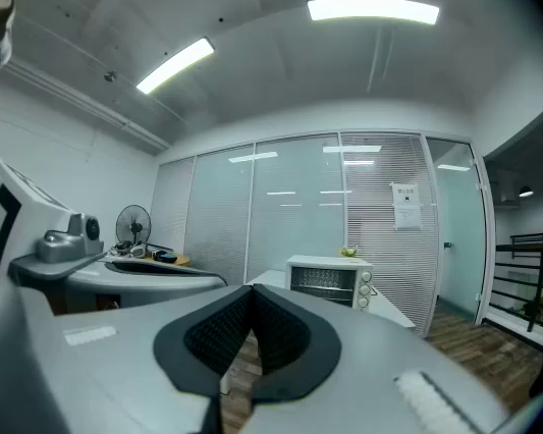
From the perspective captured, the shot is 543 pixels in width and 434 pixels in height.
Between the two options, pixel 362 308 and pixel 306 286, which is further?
pixel 306 286

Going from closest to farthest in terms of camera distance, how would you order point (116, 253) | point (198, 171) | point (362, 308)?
point (362, 308) < point (116, 253) < point (198, 171)

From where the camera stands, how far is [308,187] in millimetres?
1709

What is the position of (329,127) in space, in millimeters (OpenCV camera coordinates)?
(736, -1081, 1698)

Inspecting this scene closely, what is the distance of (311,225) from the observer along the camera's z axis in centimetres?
165.3

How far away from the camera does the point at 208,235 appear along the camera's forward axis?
2.015m

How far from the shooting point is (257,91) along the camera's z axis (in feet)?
6.838

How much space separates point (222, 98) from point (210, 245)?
2588 millimetres

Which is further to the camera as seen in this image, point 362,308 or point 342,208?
point 342,208

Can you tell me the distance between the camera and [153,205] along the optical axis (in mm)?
2507

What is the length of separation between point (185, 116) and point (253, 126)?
5.809 feet

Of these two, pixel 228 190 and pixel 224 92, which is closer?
pixel 228 190

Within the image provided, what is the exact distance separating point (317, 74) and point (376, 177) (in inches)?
70.70

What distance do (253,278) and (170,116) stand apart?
136.17 inches

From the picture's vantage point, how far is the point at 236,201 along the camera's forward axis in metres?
1.951

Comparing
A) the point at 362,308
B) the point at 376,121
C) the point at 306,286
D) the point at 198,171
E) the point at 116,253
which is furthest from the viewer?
the point at 198,171

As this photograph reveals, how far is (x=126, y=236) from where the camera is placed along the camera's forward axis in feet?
6.526

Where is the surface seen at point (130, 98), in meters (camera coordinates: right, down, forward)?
(-2.619, -2.276, 1.742)

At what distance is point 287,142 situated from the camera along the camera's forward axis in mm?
1848

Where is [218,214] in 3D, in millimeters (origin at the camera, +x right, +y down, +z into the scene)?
(-716, -32, 2007)

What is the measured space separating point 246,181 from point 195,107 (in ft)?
7.071

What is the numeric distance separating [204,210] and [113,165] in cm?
197.7

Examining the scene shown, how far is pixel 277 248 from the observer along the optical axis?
1.731 m
